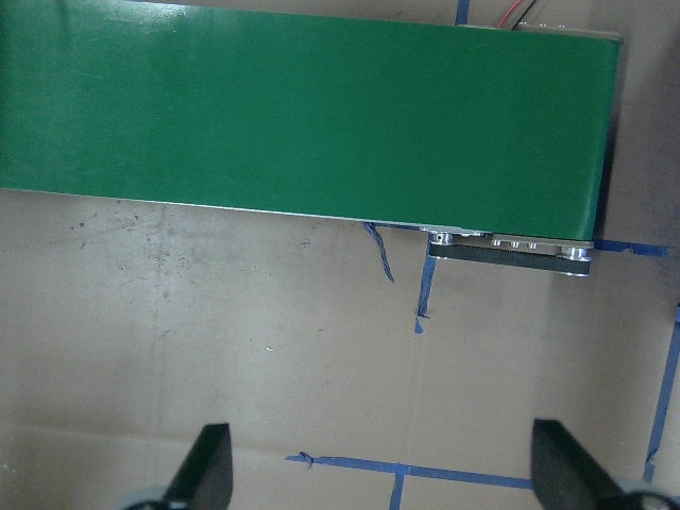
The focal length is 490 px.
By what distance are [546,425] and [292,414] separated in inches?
14.75

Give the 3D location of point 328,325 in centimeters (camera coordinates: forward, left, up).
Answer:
(47.1, 1.3, -6.7)

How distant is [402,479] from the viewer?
0.49 meters

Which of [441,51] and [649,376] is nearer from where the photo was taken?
[441,51]

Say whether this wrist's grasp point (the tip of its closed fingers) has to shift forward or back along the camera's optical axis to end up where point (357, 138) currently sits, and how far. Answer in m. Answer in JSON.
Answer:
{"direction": "forward", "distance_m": 0.218}

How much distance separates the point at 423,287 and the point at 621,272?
0.18 meters

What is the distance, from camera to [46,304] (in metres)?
0.48

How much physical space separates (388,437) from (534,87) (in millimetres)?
338

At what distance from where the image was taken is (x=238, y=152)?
382 mm

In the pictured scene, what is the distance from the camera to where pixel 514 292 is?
1.511ft

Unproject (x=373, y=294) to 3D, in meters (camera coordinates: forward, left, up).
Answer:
(0.465, -0.029, -0.038)

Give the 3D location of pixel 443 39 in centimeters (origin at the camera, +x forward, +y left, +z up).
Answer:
(36.7, -7.5, 16.0)

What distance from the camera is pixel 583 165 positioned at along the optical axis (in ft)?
1.24

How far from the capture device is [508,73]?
14.53 inches

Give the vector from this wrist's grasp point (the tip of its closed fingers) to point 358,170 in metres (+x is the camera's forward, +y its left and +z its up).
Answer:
(0.221, -0.001, 0.123)

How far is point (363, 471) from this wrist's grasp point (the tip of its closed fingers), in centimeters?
36.2

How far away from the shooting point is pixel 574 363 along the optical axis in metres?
0.47

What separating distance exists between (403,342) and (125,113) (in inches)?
12.18

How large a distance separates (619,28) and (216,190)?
374mm

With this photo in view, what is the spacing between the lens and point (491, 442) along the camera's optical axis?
47.9cm

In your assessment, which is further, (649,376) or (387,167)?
(649,376)

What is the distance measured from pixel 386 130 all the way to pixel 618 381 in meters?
0.33

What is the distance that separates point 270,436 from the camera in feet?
1.59

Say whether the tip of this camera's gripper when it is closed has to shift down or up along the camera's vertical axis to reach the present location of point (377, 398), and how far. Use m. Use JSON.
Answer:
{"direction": "down", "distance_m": 0.081}

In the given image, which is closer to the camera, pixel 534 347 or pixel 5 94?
pixel 5 94
